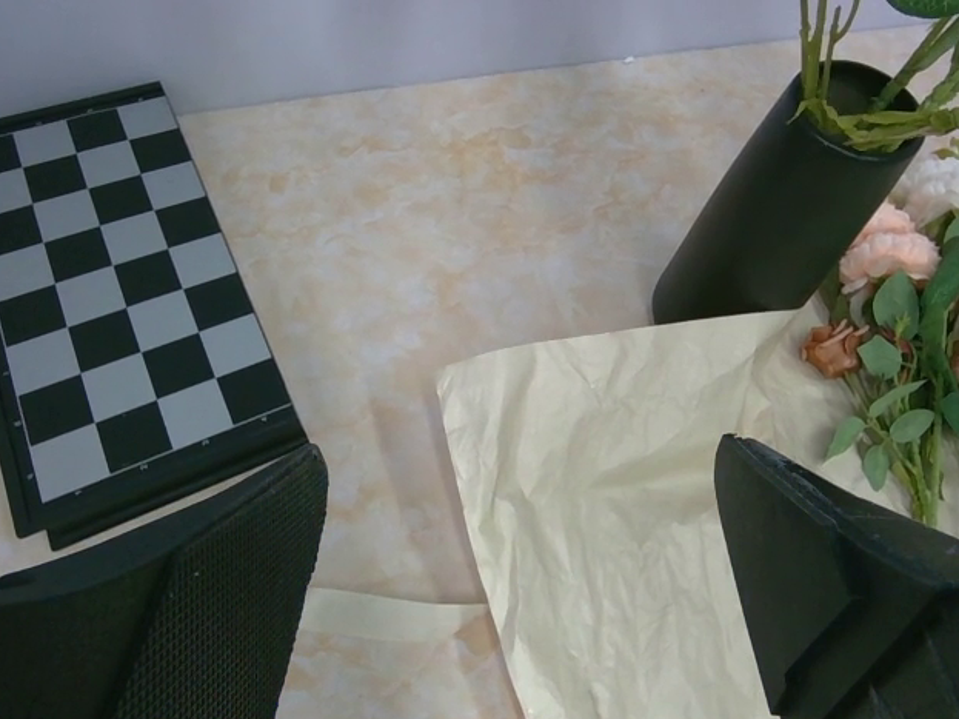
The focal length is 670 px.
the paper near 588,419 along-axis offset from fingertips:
15.3 cm.
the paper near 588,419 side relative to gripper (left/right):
Right.
